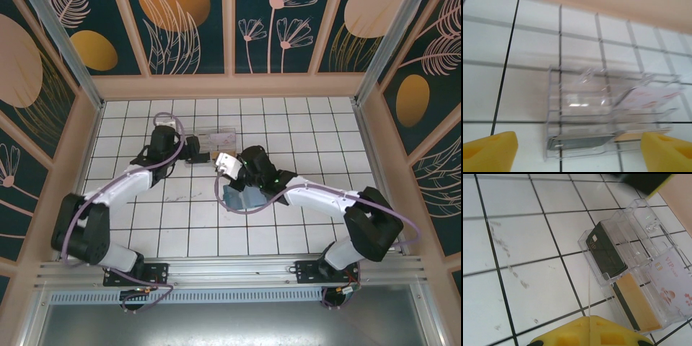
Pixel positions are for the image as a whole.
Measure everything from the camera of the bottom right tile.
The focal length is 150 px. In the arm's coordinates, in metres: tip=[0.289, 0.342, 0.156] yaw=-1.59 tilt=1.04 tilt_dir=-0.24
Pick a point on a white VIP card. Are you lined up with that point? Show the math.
White VIP card: at (675, 286)
Where the gripper would land, going straight down: (554, 344)
Gap right in the picture ≈ 0.157 m
Gap up in the picture ≈ 0.072 m
Picture right, in the arm's axes = (cos(yaw), sin(yaw)) = (cos(-1.59), sin(-1.59)) = (-0.019, -1.000)
Picture up, in the arm's axes = (-sin(yaw), cos(yaw)) = (1.000, -0.019)
Move = gap right · picture right + gap up · picture up = 0.157 · (-0.019, -1.000) + 0.072 · (1.000, -0.019) = (0.069, -0.158) m
Target = tip + move = (0.289, 0.342) + (0.069, -0.158) = (0.358, 0.184) m
Distance to move = √(0.069² + (-0.158)²) = 0.172 m
Lined up (within 0.02 m)? 0.172 ≥ 0.02, so no
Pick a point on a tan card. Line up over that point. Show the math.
Tan card: at (635, 300)
Where the gripper would land, going straight down: (554, 344)
Gap right in the picture ≈ 0.111 m
Gap up in the picture ≈ 0.060 m
Picture right, in the arm's axes = (cos(yaw), sin(yaw)) = (cos(-1.59), sin(-1.59)) = (-0.019, -1.000)
Picture up, in the arm's axes = (-sin(yaw), cos(yaw)) = (1.000, -0.019)
Move = gap right · picture right + gap up · picture up = 0.111 · (-0.019, -1.000) + 0.060 · (1.000, -0.019) = (0.058, -0.112) m
Target = tip + move = (0.289, 0.342) + (0.058, -0.112) = (0.347, 0.230) m
Distance to move = √(0.058² + (-0.112)²) = 0.126 m
Lined up already (within 0.02 m)? 0.126 ≥ 0.02, so no
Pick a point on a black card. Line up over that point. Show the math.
Black card: at (606, 253)
Where the gripper would land, going straight down: (554, 344)
Gap right in the picture ≈ 0.069 m
Gap up in the picture ≈ 0.139 m
Picture right, in the arm's axes = (cos(yaw), sin(yaw)) = (cos(-1.59), sin(-1.59)) = (-0.019, -1.000)
Picture up, in the arm's axes = (-sin(yaw), cos(yaw)) = (1.000, -0.019)
Move = gap right · picture right + gap up · picture up = 0.069 · (-0.019, -1.000) + 0.139 · (1.000, -0.019) = (0.138, -0.072) m
Target = tip + move = (0.289, 0.342) + (0.138, -0.072) = (0.427, 0.270) m
Distance to move = √(0.138² + (-0.072)²) = 0.156 m
Lined up already (within 0.02 m)? 0.156 ≥ 0.02, so no
